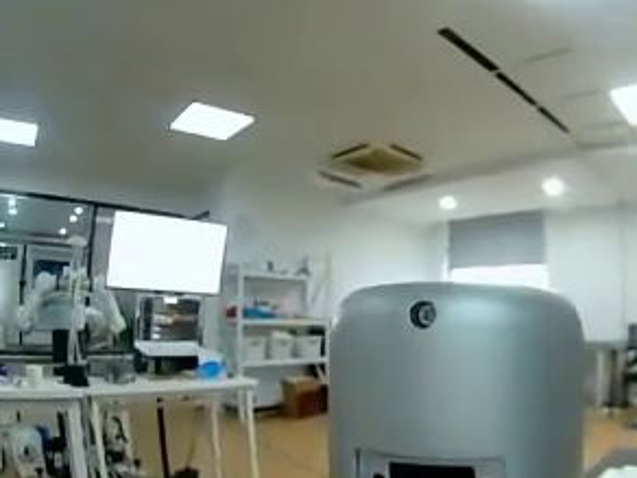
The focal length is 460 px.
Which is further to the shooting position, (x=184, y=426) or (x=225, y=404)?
(x=225, y=404)

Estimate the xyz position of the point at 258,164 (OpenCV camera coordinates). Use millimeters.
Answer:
(-661, -781, 4873)

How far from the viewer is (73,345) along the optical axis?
2.450m

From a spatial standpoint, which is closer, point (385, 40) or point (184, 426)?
point (385, 40)

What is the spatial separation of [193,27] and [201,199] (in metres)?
2.931

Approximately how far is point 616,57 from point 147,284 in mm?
2945

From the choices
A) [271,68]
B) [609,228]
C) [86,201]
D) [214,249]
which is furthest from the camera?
[86,201]

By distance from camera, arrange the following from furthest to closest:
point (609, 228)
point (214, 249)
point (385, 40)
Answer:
point (609, 228), point (385, 40), point (214, 249)

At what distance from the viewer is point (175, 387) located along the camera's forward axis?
5.878ft

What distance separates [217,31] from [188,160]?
89.32 inches

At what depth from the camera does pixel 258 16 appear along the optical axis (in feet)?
8.062

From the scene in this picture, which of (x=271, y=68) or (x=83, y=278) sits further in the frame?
(x=271, y=68)

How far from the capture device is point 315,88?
3273 mm

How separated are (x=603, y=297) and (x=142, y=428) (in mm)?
4737

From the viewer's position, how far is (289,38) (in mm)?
2679

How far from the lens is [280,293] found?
5.091 m

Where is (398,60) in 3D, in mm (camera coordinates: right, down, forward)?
(448, -1163, 2817)

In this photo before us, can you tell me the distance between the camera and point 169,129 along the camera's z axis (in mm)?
3995

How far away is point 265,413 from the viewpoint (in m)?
4.458

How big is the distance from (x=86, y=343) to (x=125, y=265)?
96.4cm

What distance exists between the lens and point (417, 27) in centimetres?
246.0

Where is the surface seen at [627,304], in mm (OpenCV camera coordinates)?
(3140, 635, 3952)

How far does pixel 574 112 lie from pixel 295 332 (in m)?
3.574
